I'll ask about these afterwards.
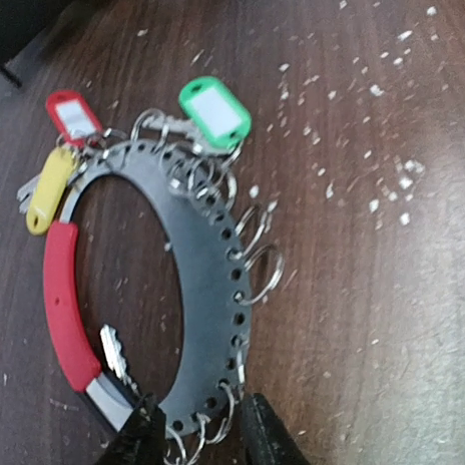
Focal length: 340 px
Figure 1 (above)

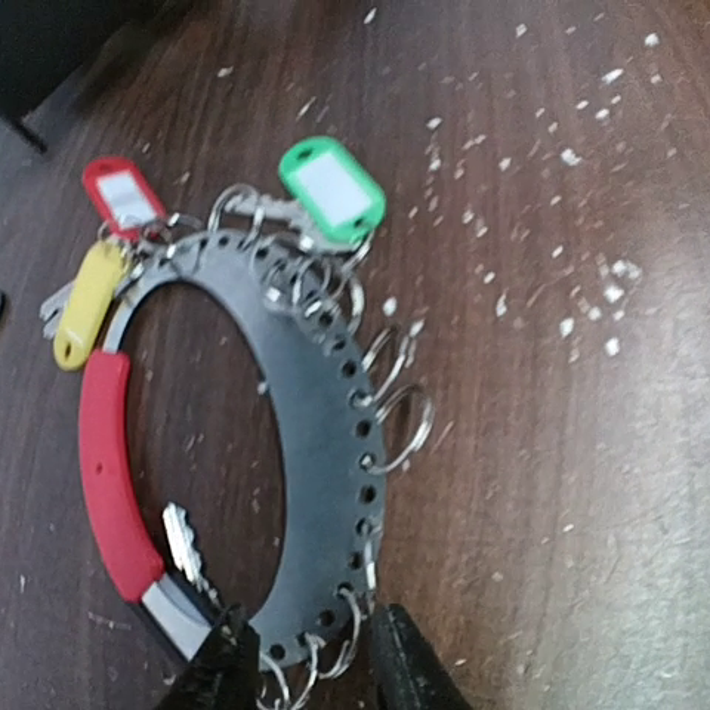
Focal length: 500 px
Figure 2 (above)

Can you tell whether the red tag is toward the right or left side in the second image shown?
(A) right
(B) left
(B) left
